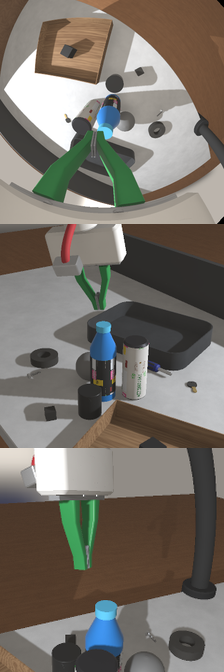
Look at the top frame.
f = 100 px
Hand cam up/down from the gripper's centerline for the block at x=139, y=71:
up
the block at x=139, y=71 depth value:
26 centimetres
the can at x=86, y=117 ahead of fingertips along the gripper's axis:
11 centimetres
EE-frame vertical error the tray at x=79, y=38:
up 22 centimetres
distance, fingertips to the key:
31 centimetres
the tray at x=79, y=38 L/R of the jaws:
left
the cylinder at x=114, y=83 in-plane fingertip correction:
right 4 centimetres and up 6 centimetres
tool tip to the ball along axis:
16 centimetres
